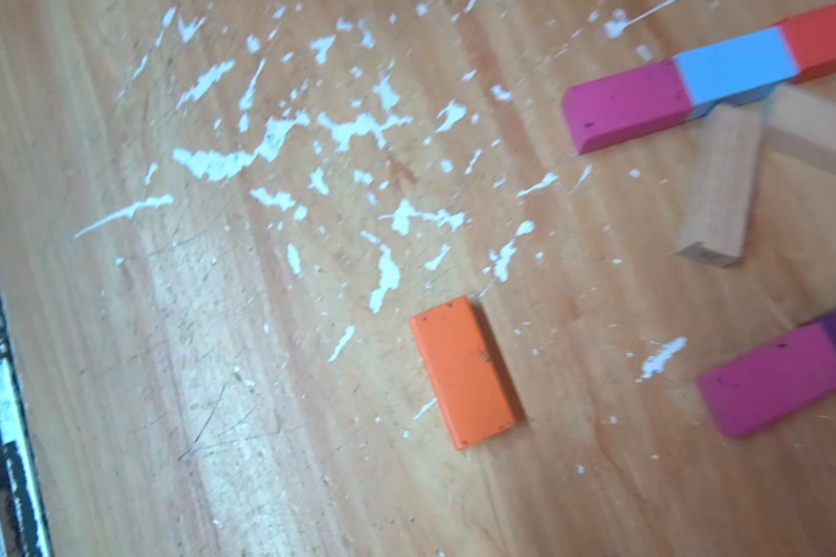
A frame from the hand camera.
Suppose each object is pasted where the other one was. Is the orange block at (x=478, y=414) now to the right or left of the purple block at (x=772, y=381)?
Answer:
Right
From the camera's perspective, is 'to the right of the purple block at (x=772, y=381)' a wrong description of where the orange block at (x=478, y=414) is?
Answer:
Yes
